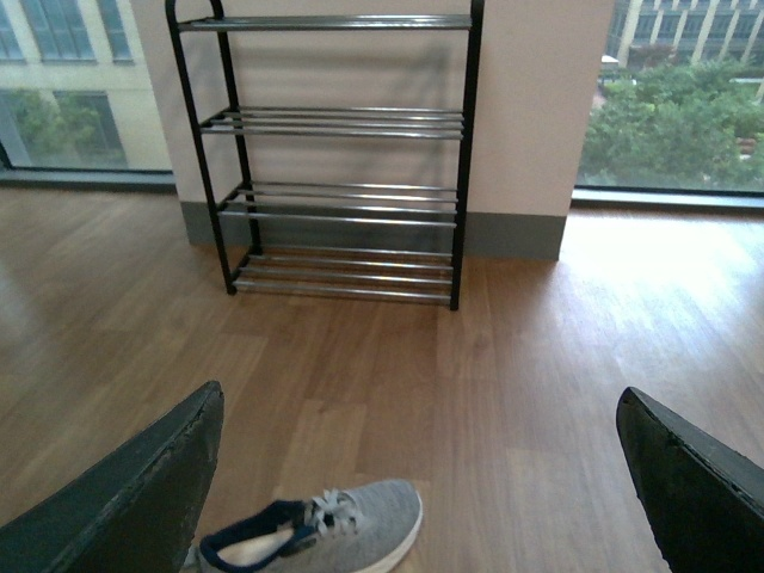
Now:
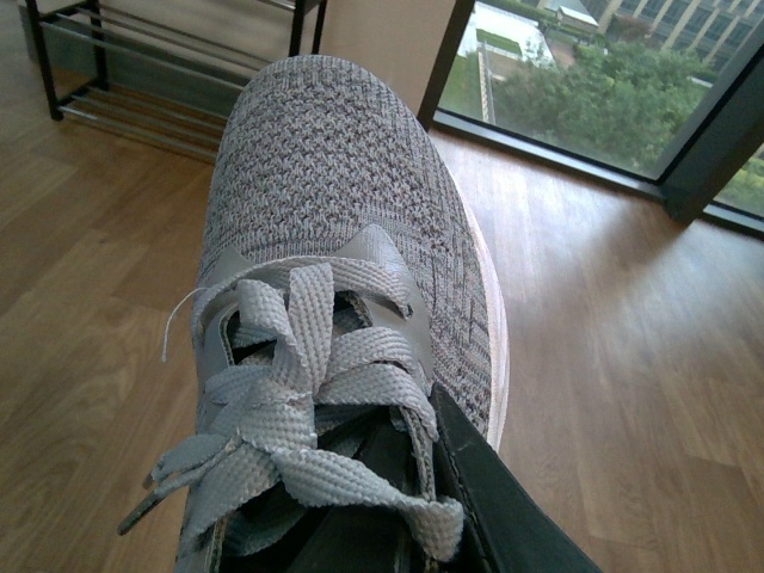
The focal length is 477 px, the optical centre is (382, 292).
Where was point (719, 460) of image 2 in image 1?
out of view
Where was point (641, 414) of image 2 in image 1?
out of view
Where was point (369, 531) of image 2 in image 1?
on the gripper
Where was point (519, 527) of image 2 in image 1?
on the gripper
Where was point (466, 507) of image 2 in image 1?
on the gripper
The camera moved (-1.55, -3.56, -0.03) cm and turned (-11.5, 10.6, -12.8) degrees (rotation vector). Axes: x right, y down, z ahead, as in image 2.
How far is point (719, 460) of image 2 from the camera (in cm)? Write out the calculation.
Match in image 1: out of view, so can't triangulate
Depth ≈ 87.4 cm
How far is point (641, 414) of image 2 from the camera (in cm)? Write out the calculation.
Match in image 1: out of view, so can't triangulate
Depth ≈ 90.2 cm
